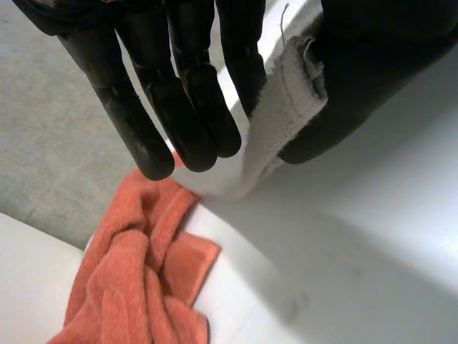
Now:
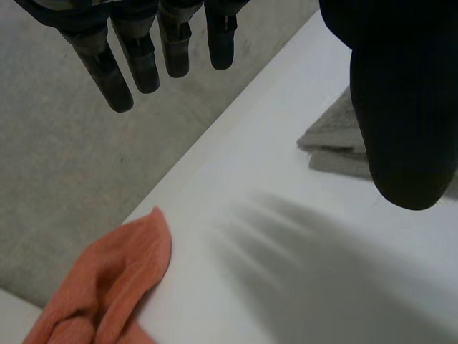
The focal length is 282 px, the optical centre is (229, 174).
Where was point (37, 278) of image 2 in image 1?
[71, 221]
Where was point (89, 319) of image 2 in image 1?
[141, 231]
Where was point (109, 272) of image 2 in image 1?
[149, 197]
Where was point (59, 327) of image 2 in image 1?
[117, 237]
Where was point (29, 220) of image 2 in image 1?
[58, 167]
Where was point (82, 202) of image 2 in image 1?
[105, 149]
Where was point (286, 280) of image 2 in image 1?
[326, 167]
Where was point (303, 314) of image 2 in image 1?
[347, 185]
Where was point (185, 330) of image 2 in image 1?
[234, 224]
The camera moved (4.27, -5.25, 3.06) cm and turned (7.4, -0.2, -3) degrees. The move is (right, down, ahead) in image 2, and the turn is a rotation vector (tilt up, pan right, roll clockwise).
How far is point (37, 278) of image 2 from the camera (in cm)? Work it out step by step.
Same point in image 1: (71, 221)
Lens distortion: small
Corrected for the turn = (71, 221) rotated by (-7.4, 0.2, 3) degrees = (65, 251)
Parallax in x = 65 - 37 = 28 px
Pixels from centre = 65 - 229 = -164 px
Depth = (focal length × move right - pixels from centre × move ahead) / parallax = (282 × 4.27 - (-164) × 3.06) / 28 = (1204.14 - (-501.84)) / 28 = 1705.98 / 28 = 60.9 cm
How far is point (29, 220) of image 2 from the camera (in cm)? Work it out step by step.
Same point in image 1: (58, 167)
Lens distortion: small
Corrected for the turn = (58, 167) rotated by (-7.4, 0.2, 3) degrees = (58, 195)
Parallax in x = 58 - 29 = 29 px
Pixels from centre = 58 - 229 = -171 px
Depth = (focal length × move right - pixels from centre × move ahead) / parallax = (282 × 4.27 - (-171) × 3.06) / 29 = (1204.14 - (-523.26)) / 29 = 1727.4 / 29 = 59.6 cm
